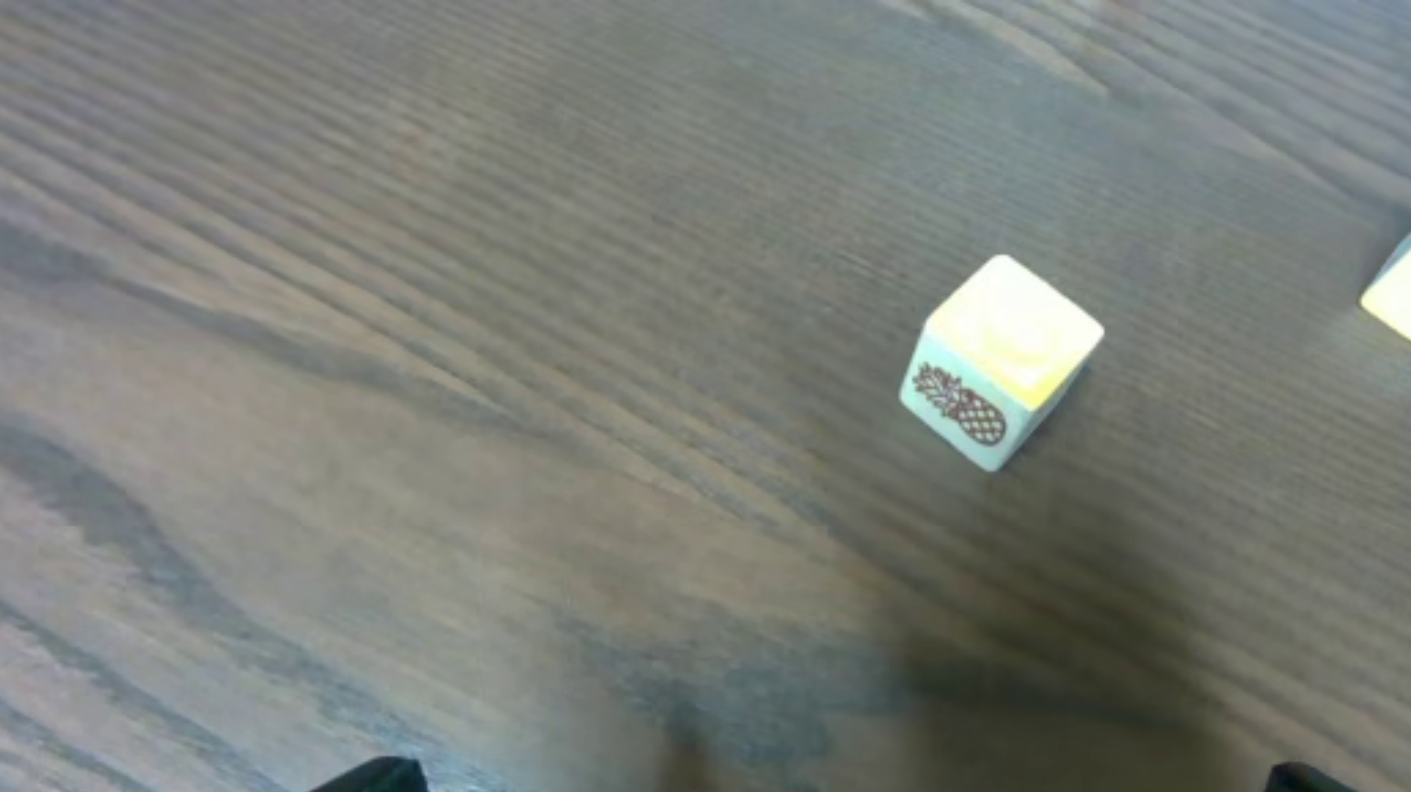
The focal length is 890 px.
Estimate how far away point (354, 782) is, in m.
0.084
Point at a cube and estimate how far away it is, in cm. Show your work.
Location: (1006, 343)
Endpoints: (938, 430), (1050, 285)
Size in the image = sqrt((1050 - 938)^2 + (430 - 285)^2) = 183 px
True size: about 4.0 cm
Depth = focal length * true size / size in the image = 890 * 4.0 / 183 = 19.5 cm
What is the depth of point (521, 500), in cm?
18.8
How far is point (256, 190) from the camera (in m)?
0.212
